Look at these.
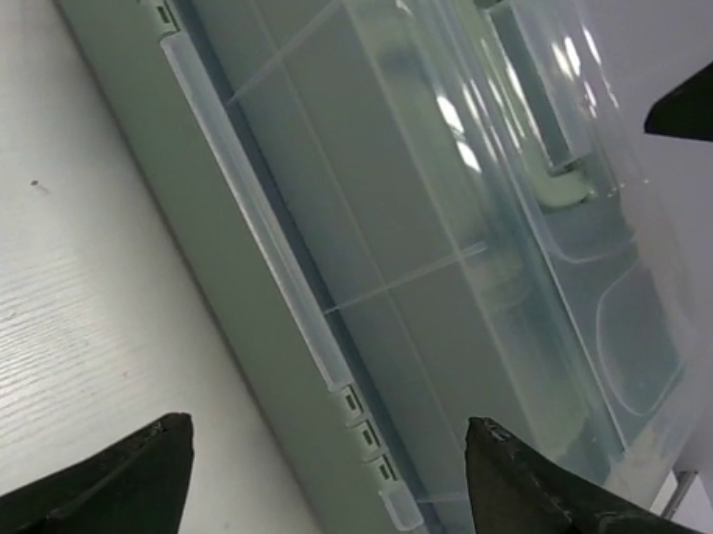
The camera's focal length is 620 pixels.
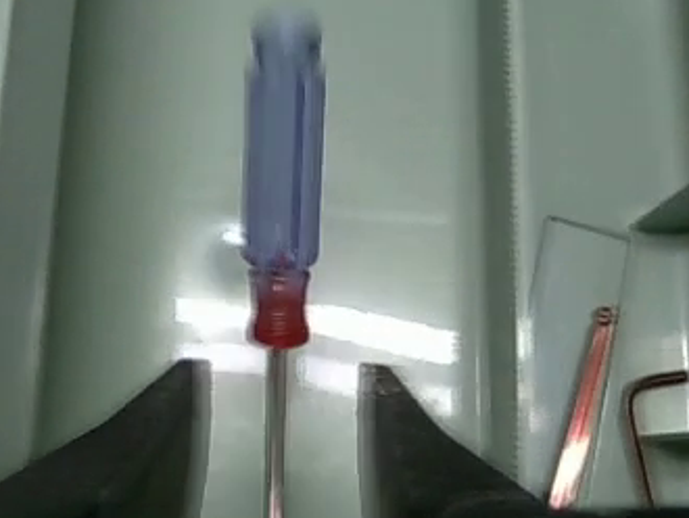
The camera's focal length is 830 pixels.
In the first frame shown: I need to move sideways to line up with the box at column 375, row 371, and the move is 1.4 centimeters right.
